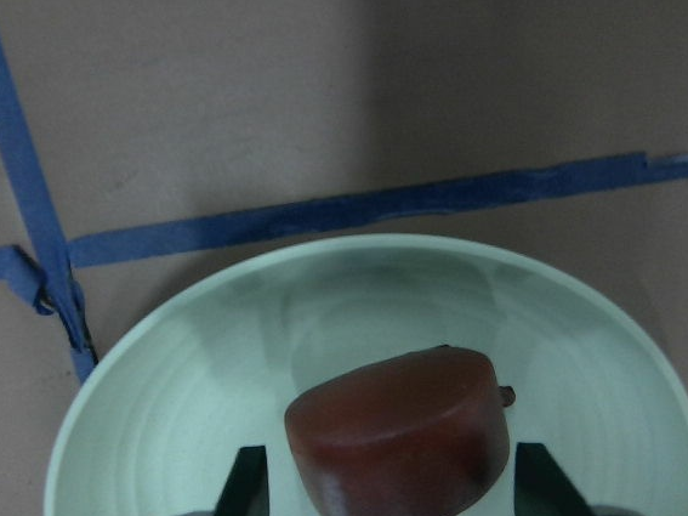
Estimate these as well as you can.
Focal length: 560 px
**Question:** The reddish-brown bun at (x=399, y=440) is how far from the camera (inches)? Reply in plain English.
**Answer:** Along the camera's viewing axis, the reddish-brown bun at (x=399, y=440) is 5.5 inches out.

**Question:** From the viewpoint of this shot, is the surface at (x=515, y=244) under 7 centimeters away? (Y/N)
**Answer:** N

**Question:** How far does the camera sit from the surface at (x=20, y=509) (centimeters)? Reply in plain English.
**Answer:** The z-distance from the camera to the surface at (x=20, y=509) is 19.4 centimeters.

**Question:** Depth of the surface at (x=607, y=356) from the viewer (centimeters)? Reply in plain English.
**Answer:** Relative to the camera, the surface at (x=607, y=356) sits at a depth of 16.8 centimeters.

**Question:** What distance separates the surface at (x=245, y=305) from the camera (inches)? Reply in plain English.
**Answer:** The estimated depth of the surface at (x=245, y=305) from the camera is 6.3 inches.

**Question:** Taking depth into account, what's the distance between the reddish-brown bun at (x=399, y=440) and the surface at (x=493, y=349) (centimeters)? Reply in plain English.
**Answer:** Going straight from the reddish-brown bun at (x=399, y=440) to the surface at (x=493, y=349) covers 5.1 centimeters.

